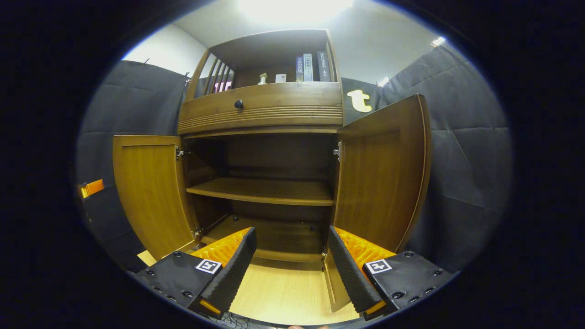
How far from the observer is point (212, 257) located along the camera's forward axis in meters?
0.08

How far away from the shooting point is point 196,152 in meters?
0.51

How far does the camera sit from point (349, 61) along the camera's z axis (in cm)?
98.9

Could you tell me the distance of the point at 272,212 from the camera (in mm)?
795

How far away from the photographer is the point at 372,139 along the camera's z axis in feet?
0.62

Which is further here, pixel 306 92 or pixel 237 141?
pixel 237 141

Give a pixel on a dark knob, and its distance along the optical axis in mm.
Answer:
(238, 104), 350 mm

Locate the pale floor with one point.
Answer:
[283, 292]

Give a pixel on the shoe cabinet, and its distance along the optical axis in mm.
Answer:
[260, 109], 357 mm

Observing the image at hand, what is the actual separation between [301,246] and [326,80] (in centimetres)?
76.2

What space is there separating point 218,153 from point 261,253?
572 mm

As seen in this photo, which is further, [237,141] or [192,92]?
[237,141]

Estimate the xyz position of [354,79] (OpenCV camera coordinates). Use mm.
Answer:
(548, -900, 1009)

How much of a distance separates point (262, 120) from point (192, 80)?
0.43 m

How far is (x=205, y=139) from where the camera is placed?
562 mm

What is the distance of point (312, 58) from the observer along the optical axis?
0.45 metres

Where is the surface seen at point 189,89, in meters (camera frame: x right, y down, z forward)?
(-0.412, -0.355, 0.389)

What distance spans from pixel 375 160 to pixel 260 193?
38.1 cm

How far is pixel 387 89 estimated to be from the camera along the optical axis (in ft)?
2.89
